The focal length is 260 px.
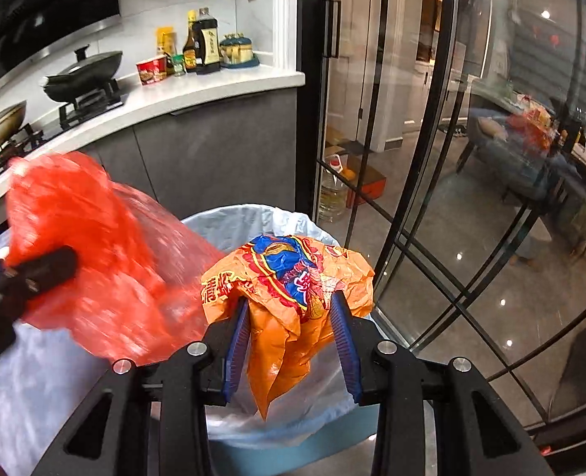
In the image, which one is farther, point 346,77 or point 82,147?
point 346,77

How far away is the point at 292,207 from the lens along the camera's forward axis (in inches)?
42.26

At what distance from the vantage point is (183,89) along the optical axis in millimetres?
589

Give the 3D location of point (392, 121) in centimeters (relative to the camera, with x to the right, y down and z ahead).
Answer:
(26.1, -30.4, 58.5)

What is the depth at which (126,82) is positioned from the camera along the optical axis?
0.794 meters

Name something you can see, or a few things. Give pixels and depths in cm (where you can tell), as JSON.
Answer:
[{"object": "kitchen counter", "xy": [207, 91], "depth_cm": 58.2}, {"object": "orange snack wrapper", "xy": [286, 286], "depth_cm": 10.8}, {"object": "red bag", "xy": [96, 248]}]

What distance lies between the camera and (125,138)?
1.788 feet

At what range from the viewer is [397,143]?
0.604m

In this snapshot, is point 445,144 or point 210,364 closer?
point 210,364

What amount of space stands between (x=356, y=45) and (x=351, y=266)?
2.357 ft

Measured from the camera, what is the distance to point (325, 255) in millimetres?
133

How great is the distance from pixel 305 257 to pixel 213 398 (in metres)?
0.077

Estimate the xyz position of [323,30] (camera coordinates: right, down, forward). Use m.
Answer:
(0.096, -0.658, 0.613)

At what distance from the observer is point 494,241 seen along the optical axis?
409 millimetres

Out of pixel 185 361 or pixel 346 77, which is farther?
pixel 346 77

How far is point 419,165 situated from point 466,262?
251 millimetres

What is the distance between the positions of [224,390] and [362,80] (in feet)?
2.519

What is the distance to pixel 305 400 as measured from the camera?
0.535 feet
